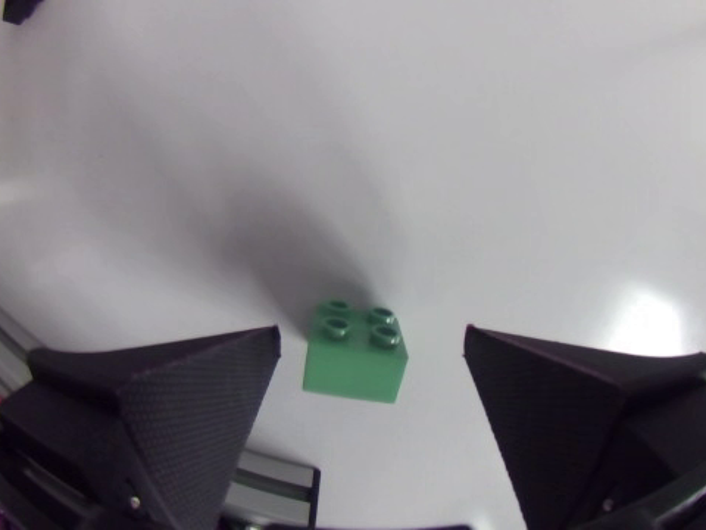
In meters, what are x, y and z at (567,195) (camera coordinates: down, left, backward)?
(-0.028, -0.089, -0.117)

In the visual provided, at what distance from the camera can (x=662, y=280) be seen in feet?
0.42

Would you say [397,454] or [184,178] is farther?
[397,454]

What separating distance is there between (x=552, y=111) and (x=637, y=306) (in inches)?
4.56

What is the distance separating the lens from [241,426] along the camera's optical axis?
0.08m

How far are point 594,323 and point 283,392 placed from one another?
154mm

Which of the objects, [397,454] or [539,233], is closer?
[539,233]

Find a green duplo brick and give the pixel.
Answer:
(355, 351)

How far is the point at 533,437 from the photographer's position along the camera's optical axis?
0.06m

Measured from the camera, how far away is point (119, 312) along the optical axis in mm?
134

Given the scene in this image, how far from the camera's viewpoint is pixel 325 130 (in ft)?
0.37

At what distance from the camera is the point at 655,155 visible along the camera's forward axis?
0.358 ft

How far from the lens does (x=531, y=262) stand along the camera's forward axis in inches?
4.91

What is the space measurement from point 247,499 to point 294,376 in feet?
0.23

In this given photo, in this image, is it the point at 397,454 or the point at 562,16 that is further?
the point at 397,454

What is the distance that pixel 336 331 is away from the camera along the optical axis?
0.10 m

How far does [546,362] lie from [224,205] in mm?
116

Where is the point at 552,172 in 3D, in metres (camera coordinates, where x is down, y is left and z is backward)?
(-0.037, -0.080, -0.114)
